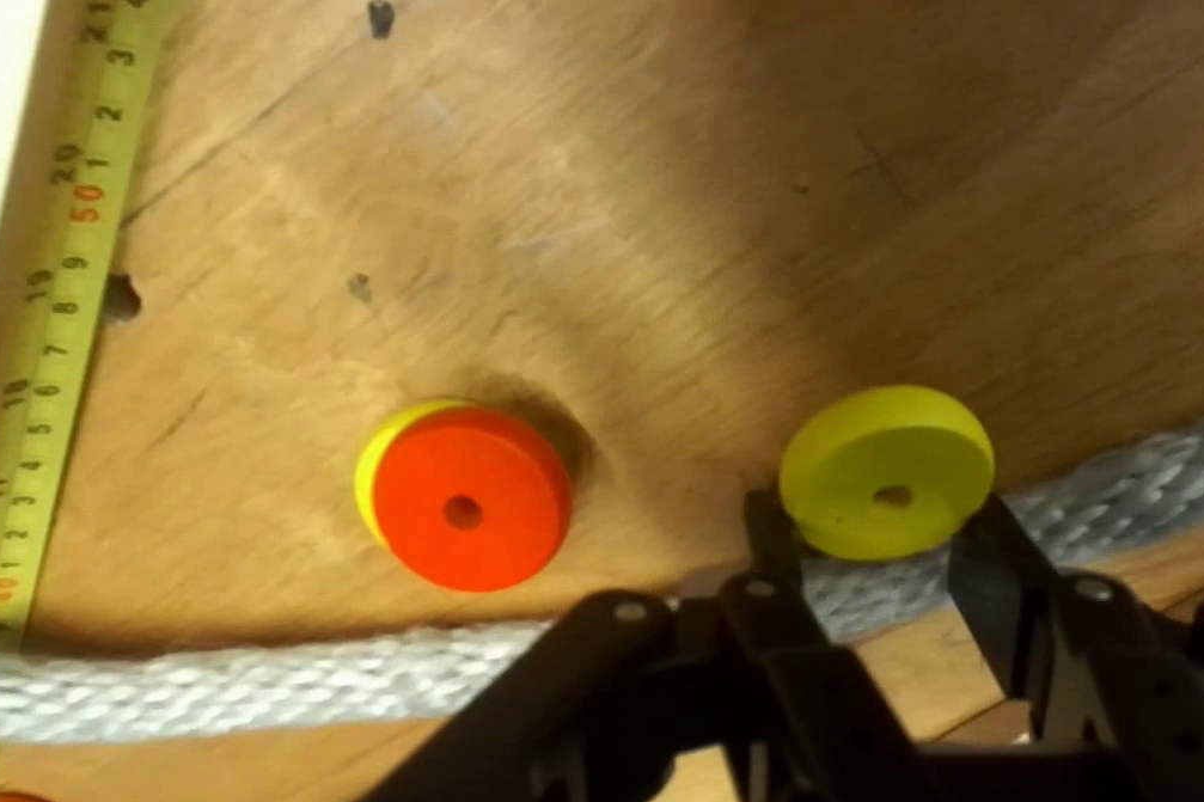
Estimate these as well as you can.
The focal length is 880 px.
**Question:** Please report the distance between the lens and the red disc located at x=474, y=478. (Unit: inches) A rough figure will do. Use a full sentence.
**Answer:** The red disc located at x=474, y=478 appears at a camera distance of 6 inches.

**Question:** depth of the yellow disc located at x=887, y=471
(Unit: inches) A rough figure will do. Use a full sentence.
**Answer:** Seen from the camera, the yellow disc located at x=887, y=471 lies at a depth of 6 inches.

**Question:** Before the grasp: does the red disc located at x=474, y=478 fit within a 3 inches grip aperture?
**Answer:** yes

